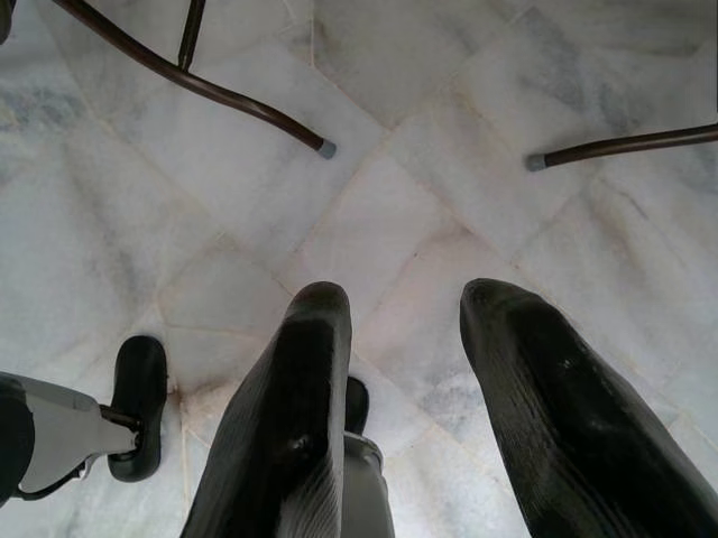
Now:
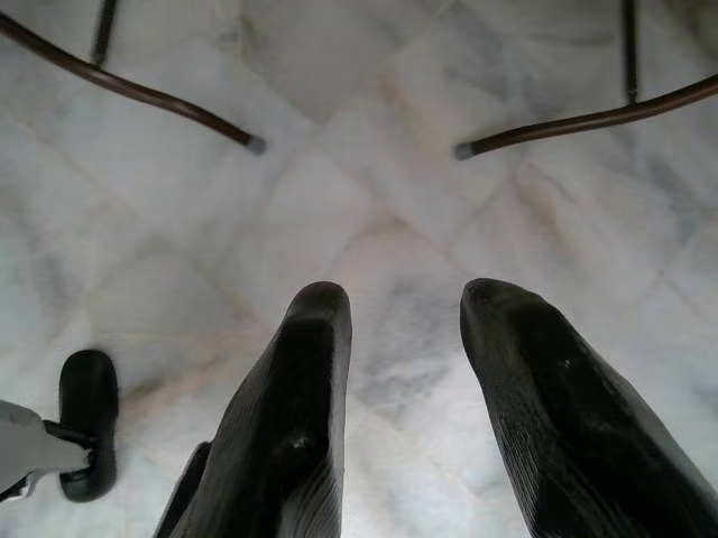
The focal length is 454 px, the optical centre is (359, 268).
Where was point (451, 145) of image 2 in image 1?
[522, 155]
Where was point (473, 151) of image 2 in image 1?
[545, 163]
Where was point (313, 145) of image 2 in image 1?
[383, 150]
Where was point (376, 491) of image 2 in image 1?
[433, 502]
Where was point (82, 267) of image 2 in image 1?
[154, 262]
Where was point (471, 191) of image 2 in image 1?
[542, 203]
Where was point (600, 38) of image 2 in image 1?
[682, 47]
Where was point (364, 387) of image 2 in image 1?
[425, 396]
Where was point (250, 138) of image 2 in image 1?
[321, 141]
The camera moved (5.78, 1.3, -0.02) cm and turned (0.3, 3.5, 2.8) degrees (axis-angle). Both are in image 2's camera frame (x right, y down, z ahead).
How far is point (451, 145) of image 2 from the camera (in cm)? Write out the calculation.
In image 1: (522, 155)
Lens distortion: small
With the camera's turn undone = (522, 155) rotated by (-0.3, -3.5, -2.8) degrees = (486, 153)
Disparity in x = 486 - 451 = 35 px
Pixels from centre = 486 - 359 = 127 px
Depth = (focal length × move right - pixels from centre × move ahead) / disparity = (454 × 5.78 - 127 × (-0.02)) / 35 = (2624.12 - (-2.54)) / 35 = 2626.66 / 35 = 75.0 cm
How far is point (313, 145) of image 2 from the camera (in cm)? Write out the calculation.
In image 1: (383, 150)
Lens distortion: small
With the camera's turn undone = (383, 150) rotated by (-0.3, -3.5, -2.8) degrees = (350, 152)
Disparity in x = 350 - 313 = 37 px
Pixels from centre = 350 - 359 = -9 px
Depth = (focal length × move right - pixels from centre × move ahead) / disparity = (454 × 5.78 - (-9) × (-0.02)) / 37 = (2624.12 - 0.18) / 37 = 2623.94 / 37 = 70.9 cm
